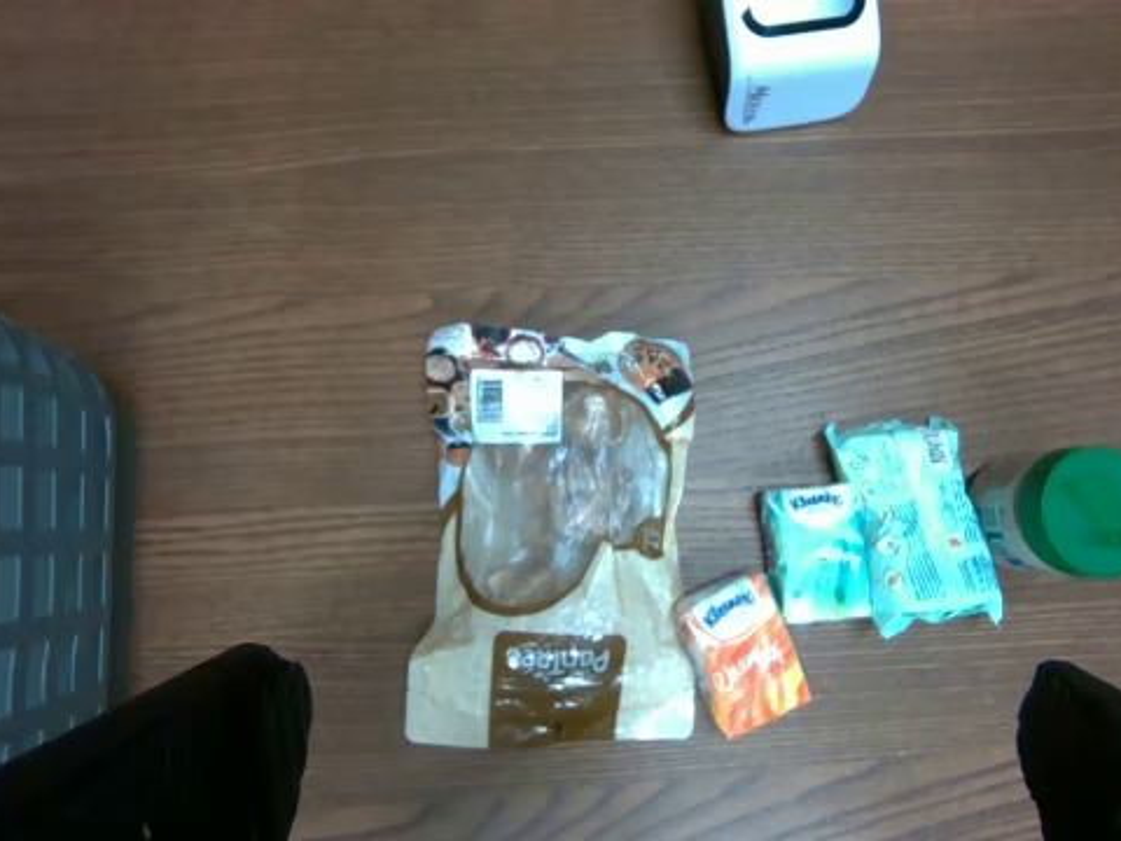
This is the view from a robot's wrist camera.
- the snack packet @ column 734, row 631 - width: 2.1 inches
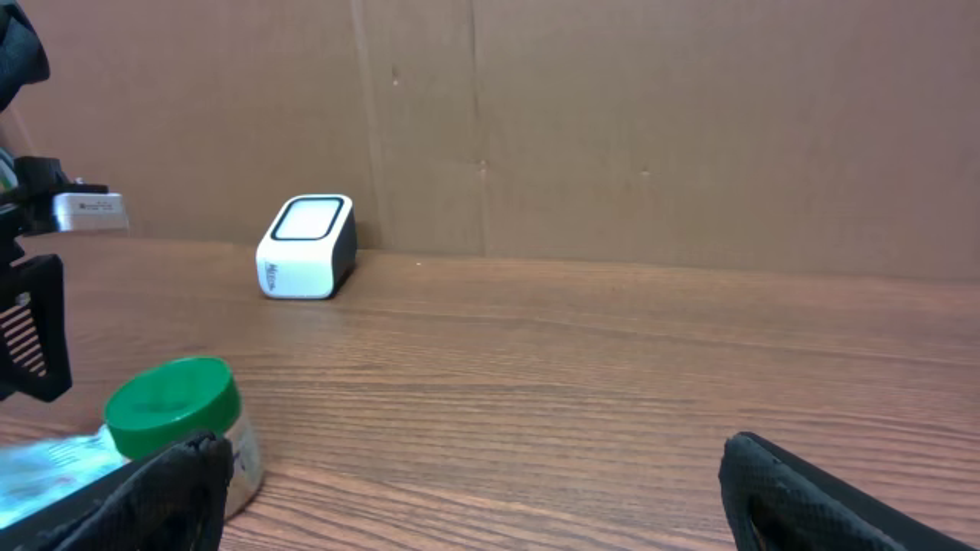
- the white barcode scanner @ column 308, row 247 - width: 4.3 inches
